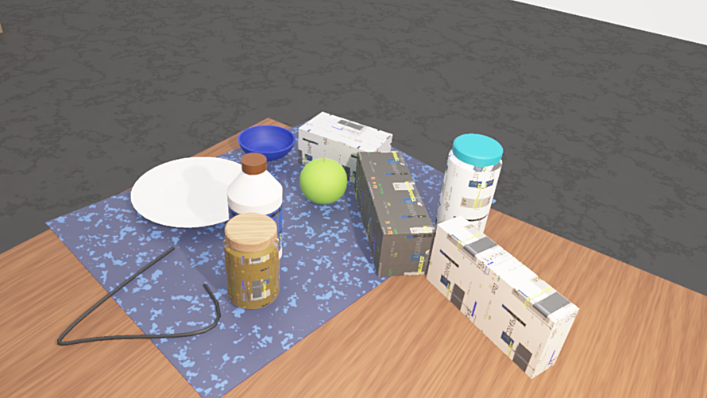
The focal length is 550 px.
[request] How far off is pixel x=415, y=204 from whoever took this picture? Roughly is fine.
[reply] 73 cm.
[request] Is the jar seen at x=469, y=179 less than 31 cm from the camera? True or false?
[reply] False.
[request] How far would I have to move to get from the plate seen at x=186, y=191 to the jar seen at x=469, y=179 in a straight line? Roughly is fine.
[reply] 42 cm.
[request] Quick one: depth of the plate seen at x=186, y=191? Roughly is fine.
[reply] 83 cm.
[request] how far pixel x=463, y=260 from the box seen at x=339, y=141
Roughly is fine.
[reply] 31 cm.
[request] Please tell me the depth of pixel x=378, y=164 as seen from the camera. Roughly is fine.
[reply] 80 cm.
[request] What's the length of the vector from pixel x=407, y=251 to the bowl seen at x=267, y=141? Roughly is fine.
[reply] 39 cm.
